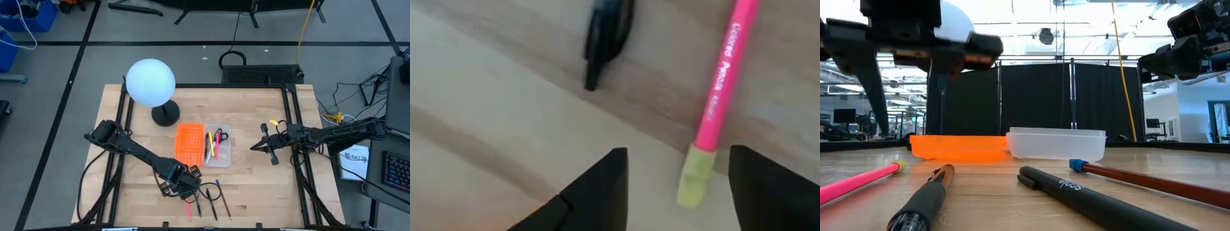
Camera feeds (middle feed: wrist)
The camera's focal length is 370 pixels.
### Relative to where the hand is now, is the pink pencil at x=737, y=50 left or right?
right

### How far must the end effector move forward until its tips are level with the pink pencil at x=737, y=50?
3.3 centimeters

